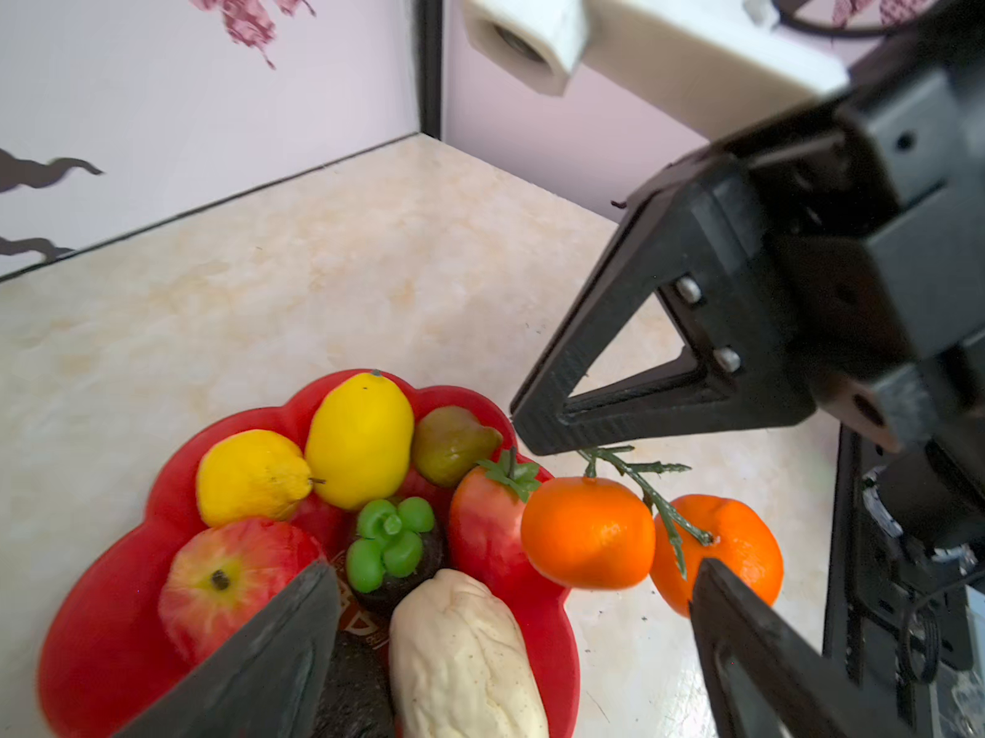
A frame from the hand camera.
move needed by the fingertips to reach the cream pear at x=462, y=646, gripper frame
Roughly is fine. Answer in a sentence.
21mm to the left, 105mm down and 47mm forward to get there.
